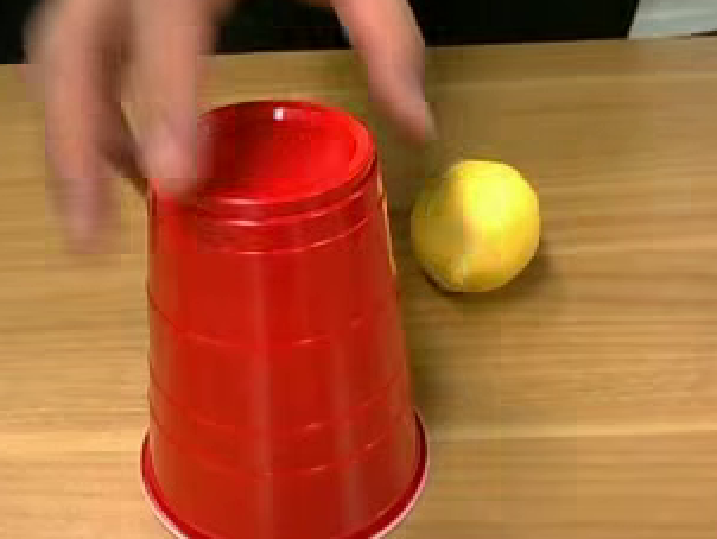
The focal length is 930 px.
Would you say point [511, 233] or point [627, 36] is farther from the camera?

Point [627, 36].

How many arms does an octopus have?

Eight arms

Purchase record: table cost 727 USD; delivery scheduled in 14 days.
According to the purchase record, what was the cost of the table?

727 USD

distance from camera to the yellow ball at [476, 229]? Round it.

0.36 m.

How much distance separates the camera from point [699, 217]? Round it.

0.43 m.

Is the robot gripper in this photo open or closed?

No robot gripper is visible in the photo; only a human hand can be seen.

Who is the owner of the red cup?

The photo does not show who owns the red cup, so this cannot be determined.

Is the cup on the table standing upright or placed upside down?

The cup is placed upside down, with its base facing upward.

